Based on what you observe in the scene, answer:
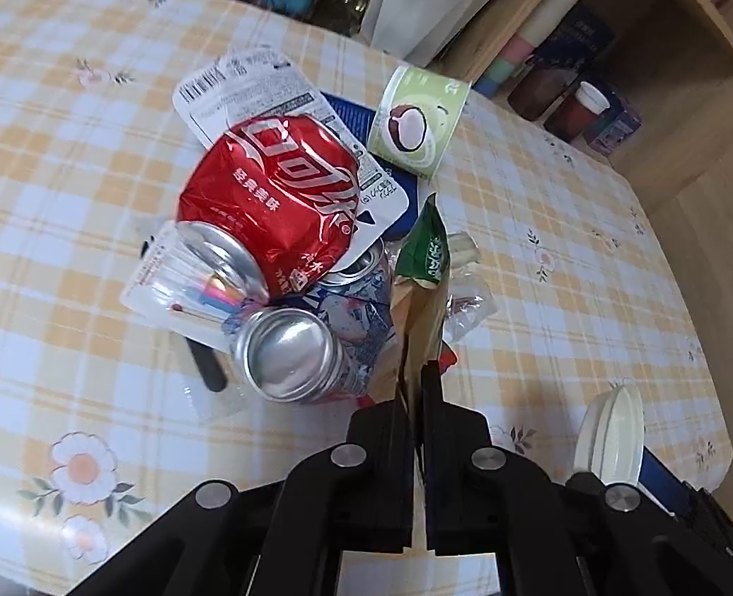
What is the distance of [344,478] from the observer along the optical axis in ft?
0.25

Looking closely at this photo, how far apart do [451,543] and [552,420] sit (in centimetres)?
30.4

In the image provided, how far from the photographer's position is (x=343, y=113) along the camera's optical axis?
0.34 metres

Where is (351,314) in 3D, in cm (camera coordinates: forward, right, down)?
(26.0, -0.9, 1.0)

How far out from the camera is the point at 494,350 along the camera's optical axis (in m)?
0.34

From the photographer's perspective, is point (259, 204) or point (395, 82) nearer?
point (259, 204)

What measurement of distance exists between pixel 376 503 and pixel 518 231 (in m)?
0.41

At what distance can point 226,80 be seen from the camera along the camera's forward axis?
25.1 centimetres

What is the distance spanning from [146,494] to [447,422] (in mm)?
182

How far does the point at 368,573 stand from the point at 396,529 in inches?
7.57

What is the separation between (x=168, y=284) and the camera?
0.24 m

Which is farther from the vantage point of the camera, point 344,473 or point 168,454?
point 168,454

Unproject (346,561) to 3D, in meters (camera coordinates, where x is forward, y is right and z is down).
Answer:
(0.217, -0.015, 0.151)

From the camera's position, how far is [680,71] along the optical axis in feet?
1.95

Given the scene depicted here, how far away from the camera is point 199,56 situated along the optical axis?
35.8 cm

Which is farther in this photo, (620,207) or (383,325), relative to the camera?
(620,207)

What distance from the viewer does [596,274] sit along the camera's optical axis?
476mm

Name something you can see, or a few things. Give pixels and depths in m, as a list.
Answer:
- crushed red cola can [277,199]: 0.243 m
- blue crushed can [298,354]: 0.216 m
- green-and-brown tea packet [429,270]: 0.131 m
- tipped green cup [419,121]: 0.270 m
- wooden shelf [702,1]: 0.368 m
